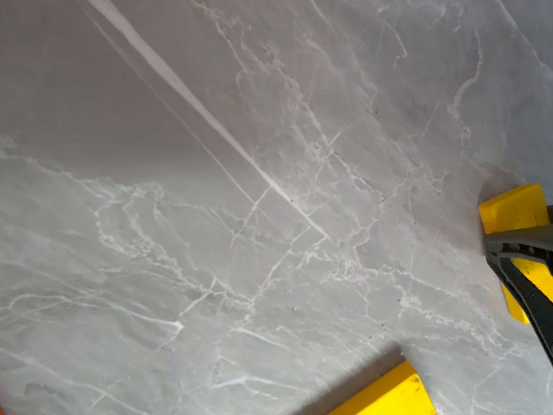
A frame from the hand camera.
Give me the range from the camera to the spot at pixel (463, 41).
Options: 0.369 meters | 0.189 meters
0.189 meters
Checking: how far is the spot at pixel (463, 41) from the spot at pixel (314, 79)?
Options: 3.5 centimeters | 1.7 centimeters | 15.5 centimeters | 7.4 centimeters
7.4 centimeters
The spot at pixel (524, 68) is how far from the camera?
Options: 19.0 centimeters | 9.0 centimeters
19.0 centimeters
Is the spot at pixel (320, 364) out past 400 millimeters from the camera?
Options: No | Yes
No
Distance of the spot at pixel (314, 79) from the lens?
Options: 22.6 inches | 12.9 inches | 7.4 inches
7.4 inches
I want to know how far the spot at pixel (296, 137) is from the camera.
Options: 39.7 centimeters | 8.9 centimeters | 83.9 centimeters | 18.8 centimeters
18.8 centimeters
